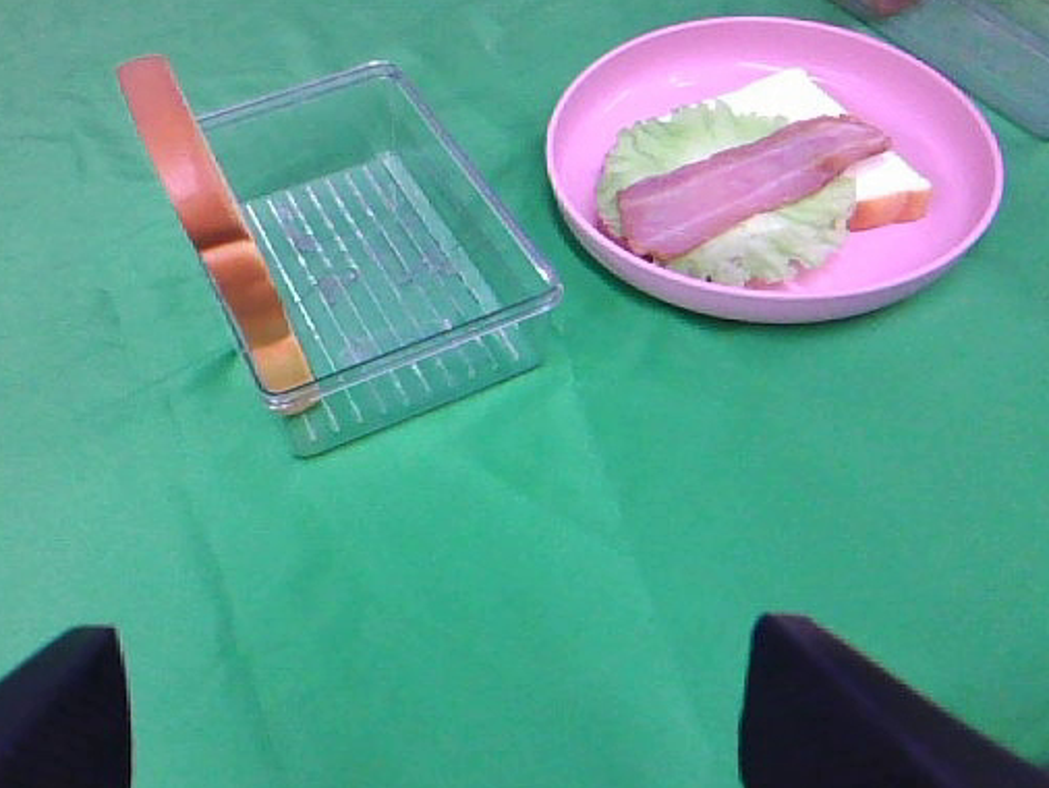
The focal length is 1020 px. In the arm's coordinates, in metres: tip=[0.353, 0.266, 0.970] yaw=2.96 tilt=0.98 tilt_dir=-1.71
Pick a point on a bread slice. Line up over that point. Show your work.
Bread slice: at (894, 193)
Going straight down, the gripper lands: below the picture
Gap right in the picture ≈ 0.206 m
Gap up in the picture ≈ 0.322 m
Picture right, in the arm's axes = (cos(yaw), sin(yaw)) = (cos(2.96), sin(2.96)) = (-0.984, 0.181)
Picture up, in the arm's axes = (-sin(yaw), cos(yaw)) = (-0.181, -0.984)
Move = gap right × picture right + gap up × picture up = 0.206 × (-0.984, 0.181) + 0.322 × (-0.181, -0.984) = (-0.261, -0.280) m
New position = tip + move = (0.353, 0.266) + (-0.261, -0.280) = (0.092, -0.014) m
Length of the move = √((-0.261)² + (-0.280)²) = 0.383 m
Lined up already (within 0.02 m)? 0.383 ≥ 0.02, so no
